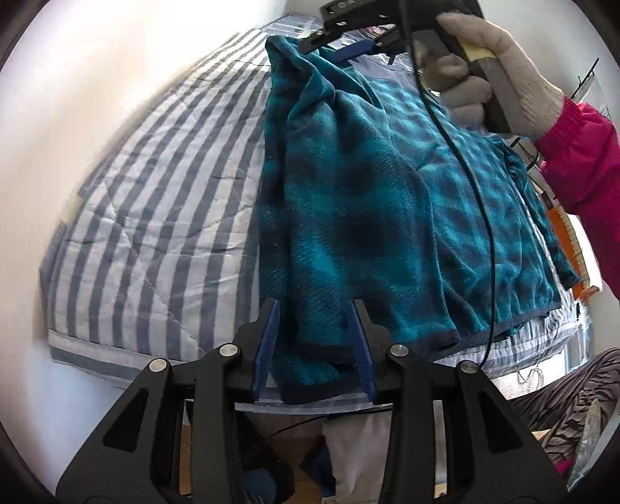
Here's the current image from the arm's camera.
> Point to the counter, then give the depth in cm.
I'd need a view that shows the counter, and this one doesn't.
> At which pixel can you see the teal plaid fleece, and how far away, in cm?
[388, 216], 16.3 centimetres
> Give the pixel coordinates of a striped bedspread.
[155, 216]
